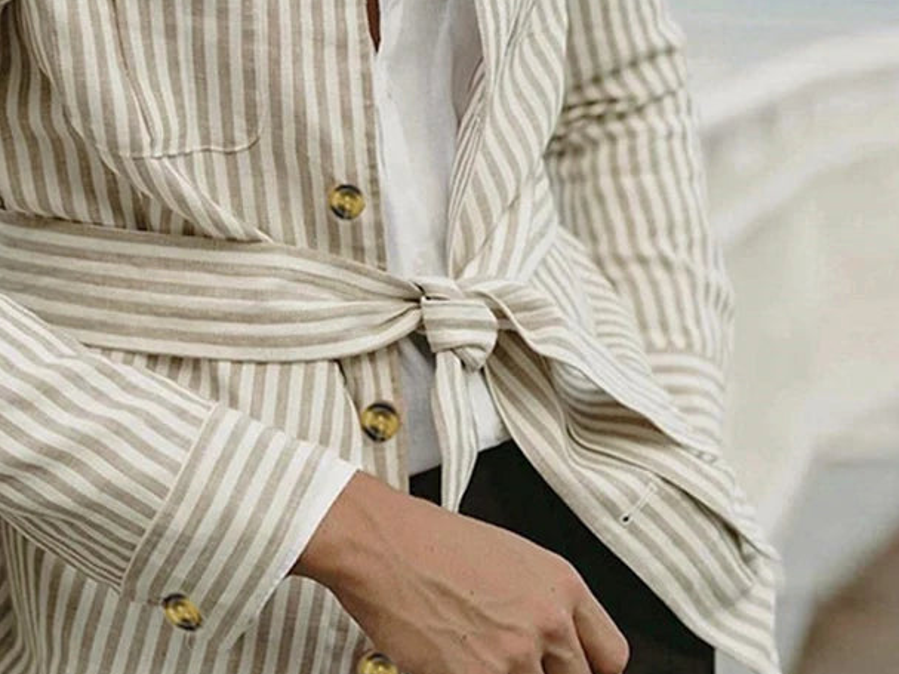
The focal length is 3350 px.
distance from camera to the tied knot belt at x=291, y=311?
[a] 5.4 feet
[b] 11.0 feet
a
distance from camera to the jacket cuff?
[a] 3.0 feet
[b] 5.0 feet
b
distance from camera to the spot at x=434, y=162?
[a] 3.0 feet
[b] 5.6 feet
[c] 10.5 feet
b
